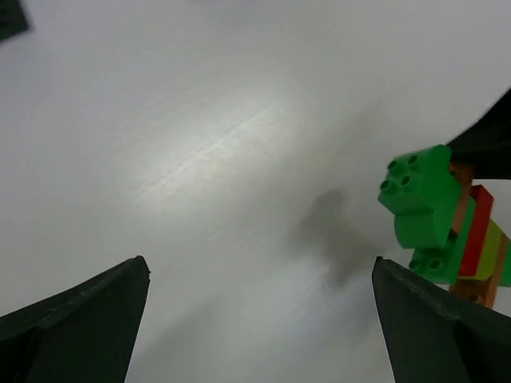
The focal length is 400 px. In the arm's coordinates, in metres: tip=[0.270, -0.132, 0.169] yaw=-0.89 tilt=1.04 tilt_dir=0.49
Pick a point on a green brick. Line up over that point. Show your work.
Green brick: at (510, 266)
Where the gripper would land: (199, 272)
Gap right in the picture ~ 0.217 m
Gap up in the picture ~ 0.001 m
Picture right, in the arm's axes = (cos(yaw), sin(yaw)) = (cos(-0.89), sin(-0.89)) = (0.629, -0.777)
Picture up, in the arm's axes = (-sin(yaw), cos(yaw)) = (0.777, 0.629)
Move = gap right * picture right + gap up * picture up = 0.217 * (0.629, -0.777) + 0.001 * (0.777, 0.629) = (0.137, -0.168) m
New position = tip + move = (0.270, -0.132) + (0.137, -0.168) = (0.407, -0.300) m
Distance to move = sqrt(0.137**2 + (-0.168)**2) = 0.217 m
Lined up before moving (within 0.02 m)? 0.217 >= 0.02, so no
